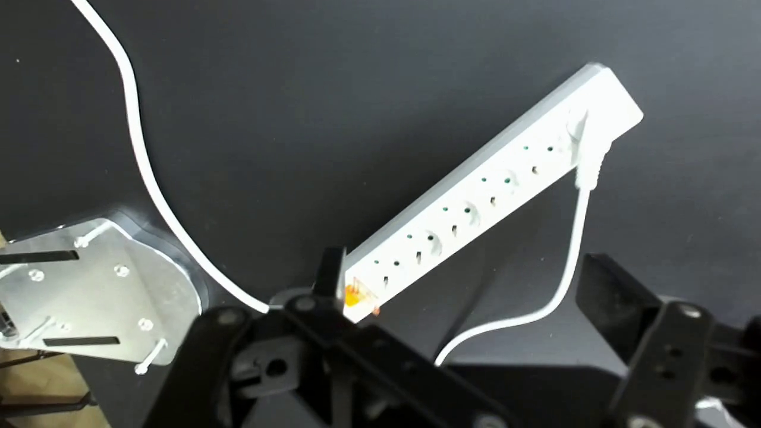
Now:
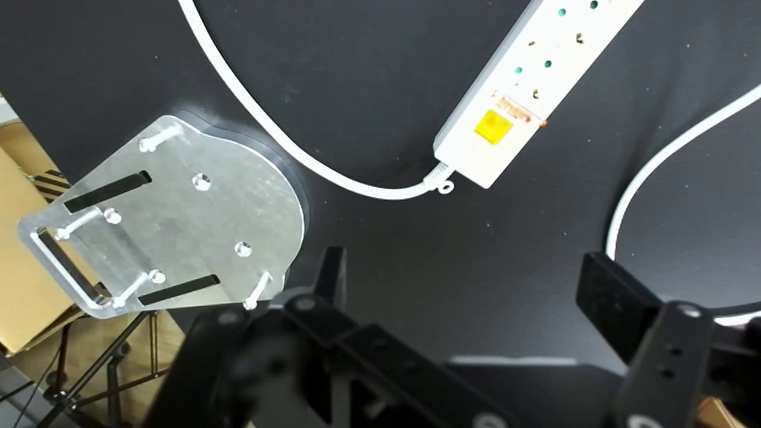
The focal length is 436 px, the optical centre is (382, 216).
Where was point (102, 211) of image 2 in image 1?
[29, 270]
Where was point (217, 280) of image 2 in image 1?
[118, 342]
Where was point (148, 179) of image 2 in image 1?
[76, 257]
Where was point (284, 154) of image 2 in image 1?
[195, 264]
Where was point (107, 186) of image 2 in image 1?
[38, 253]
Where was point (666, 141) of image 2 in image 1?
[476, 323]
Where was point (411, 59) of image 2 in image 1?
[307, 227]
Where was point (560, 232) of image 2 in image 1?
hidden
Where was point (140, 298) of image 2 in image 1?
[45, 340]
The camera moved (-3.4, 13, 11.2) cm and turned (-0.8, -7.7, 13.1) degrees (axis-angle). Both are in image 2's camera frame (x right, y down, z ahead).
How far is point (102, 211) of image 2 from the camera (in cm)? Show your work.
Same point in image 1: (29, 270)
Lens distortion: small
Without the rotation = (29, 270) rotated by (0.8, 7.7, -13.1) degrees = (135, 325)
Shift in y = 325 - 211 = 114 px
Pixels from centre = 325 - 216 = 109 px
Depth = (focal length * move down - pixels from centre * move ahead) / shift = (436 * 13 - 109 * 11.2) / 114 = (5668 - 1220.8) / 114 = 4447.2 / 114 = 39.0 cm
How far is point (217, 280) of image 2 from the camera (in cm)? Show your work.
Same point in image 1: (118, 342)
Lens distortion: small
Without the rotation = (118, 342) rotated by (0.8, 7.7, -13.1) degrees = (224, 374)
Shift in y = 374 - 280 = 94 px
Pixels from centre = 374 - 216 = 158 px
Depth = (focal length * move down - pixels from centre * move ahead) / shift = (436 * 13 - 158 * 11.2) / 94 = (5668 - 1769.6) / 94 = 3898.4 / 94 = 41.5 cm
